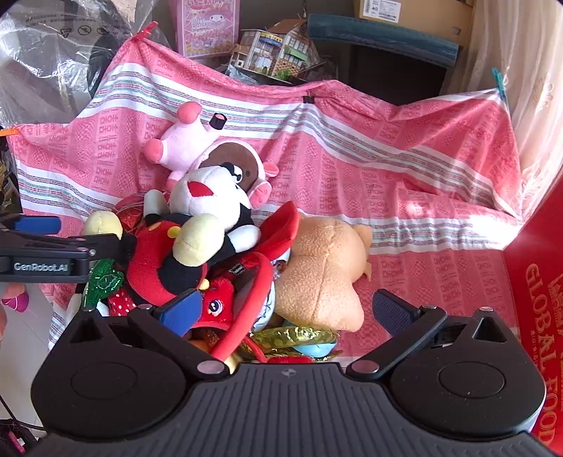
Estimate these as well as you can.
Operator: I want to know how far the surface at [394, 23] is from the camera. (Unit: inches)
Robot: approx. 17.0 inches
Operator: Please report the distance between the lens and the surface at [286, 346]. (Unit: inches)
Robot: approx. 10.6 inches
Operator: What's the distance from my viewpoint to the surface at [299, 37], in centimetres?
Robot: approx. 57.4 centimetres
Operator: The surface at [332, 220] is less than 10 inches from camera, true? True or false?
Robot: false
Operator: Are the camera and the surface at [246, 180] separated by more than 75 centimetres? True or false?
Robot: false
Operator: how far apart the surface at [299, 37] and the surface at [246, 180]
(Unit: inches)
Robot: approx. 18.6 inches
